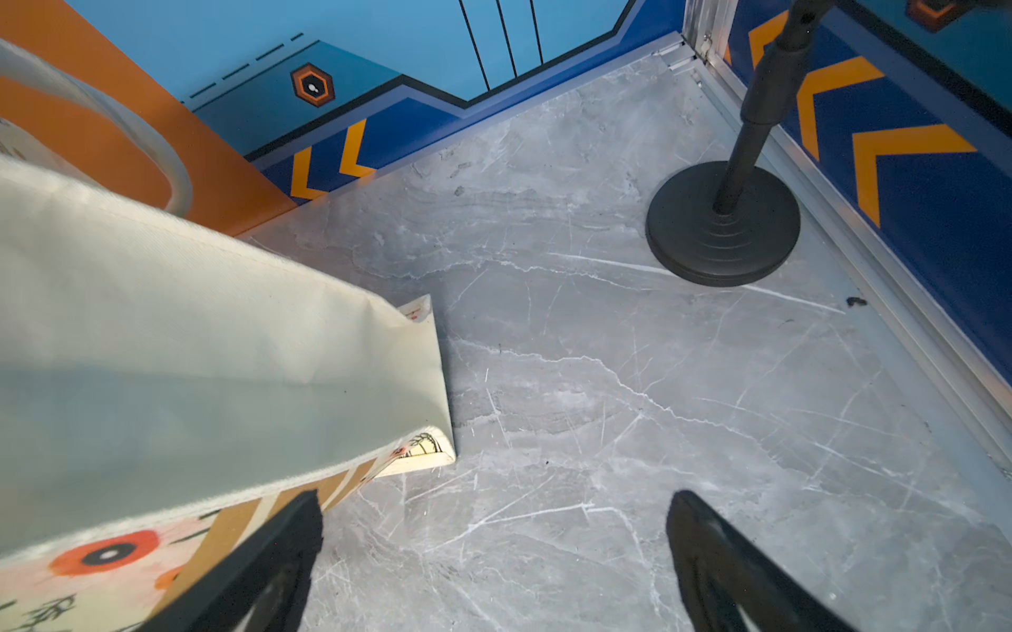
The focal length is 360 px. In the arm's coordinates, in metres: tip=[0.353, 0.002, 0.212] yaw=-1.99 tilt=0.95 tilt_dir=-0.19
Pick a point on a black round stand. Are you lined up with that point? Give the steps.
Black round stand: pixel (725, 214)
Going straight down, the gripper lands at: (577, 502)
Error right in the picture ≈ 0.141 m
Error up in the picture ≈ 0.200 m
Picture right, in the arm's axes = (cos(yaw), sin(yaw)) = (cos(-1.99), sin(-1.99)) = (-0.407, -0.913)
Picture up, in the arm's axes = (-sin(yaw), cos(yaw)) = (0.913, -0.407)
Move = error right × picture right + error up × picture up = 0.141 × (-0.407, -0.913) + 0.200 × (0.913, -0.407) = (0.125, -0.210) m
Target = tip + move = (0.353, 0.002) + (0.125, -0.210) = (0.478, -0.208) m
Length of the move = √(0.125² + (-0.210)²) = 0.244 m
Lined up (within 0.02 m)? 0.244 ≥ 0.02, so no
